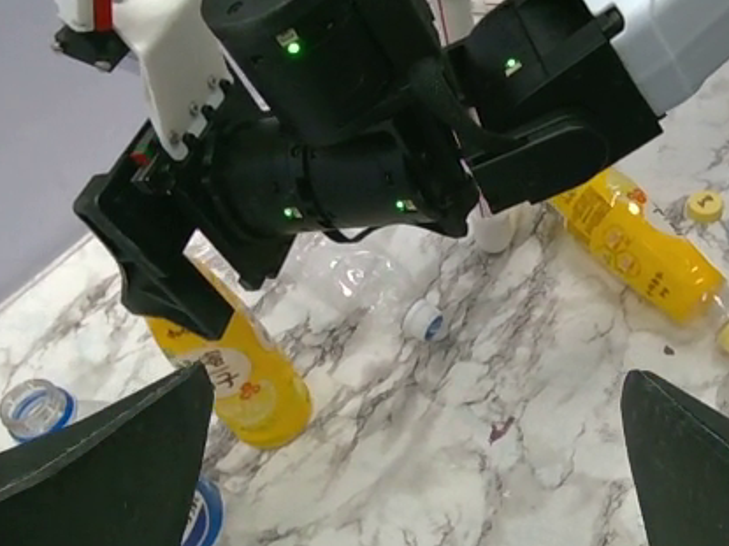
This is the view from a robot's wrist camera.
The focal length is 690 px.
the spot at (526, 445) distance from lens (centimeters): 50
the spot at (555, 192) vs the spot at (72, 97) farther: spot at (72, 97)
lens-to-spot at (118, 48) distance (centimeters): 30
